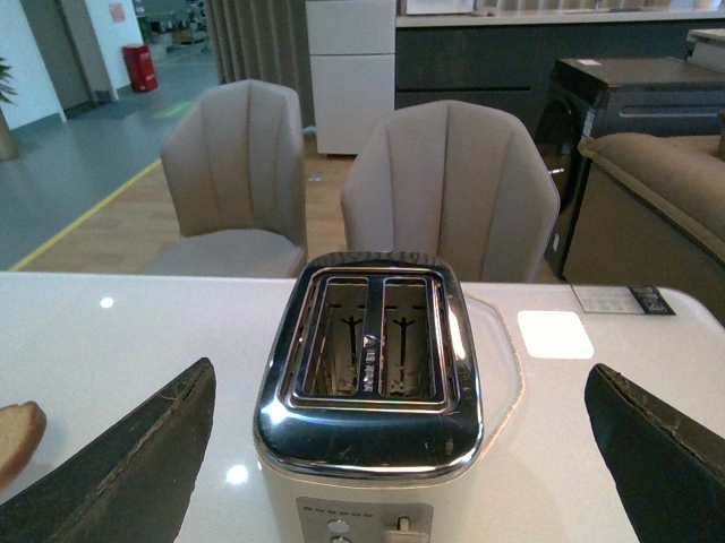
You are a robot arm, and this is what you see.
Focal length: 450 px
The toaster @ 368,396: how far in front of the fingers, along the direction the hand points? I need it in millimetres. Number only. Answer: 147
